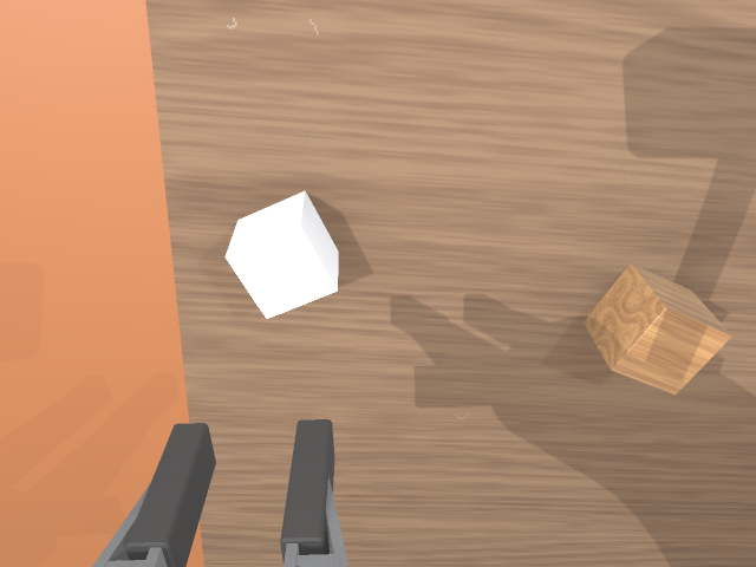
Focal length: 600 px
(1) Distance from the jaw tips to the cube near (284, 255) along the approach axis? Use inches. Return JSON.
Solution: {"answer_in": 3.9}
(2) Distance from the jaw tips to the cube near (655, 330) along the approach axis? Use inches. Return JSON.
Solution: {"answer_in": 3.9}
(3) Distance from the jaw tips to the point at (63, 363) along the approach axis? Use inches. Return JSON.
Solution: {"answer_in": 5.3}
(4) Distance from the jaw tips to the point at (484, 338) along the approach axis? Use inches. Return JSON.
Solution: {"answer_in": 5.5}
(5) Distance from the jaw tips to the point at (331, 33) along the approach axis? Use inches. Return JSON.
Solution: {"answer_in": 5.1}
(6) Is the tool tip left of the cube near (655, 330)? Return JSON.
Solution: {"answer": true}
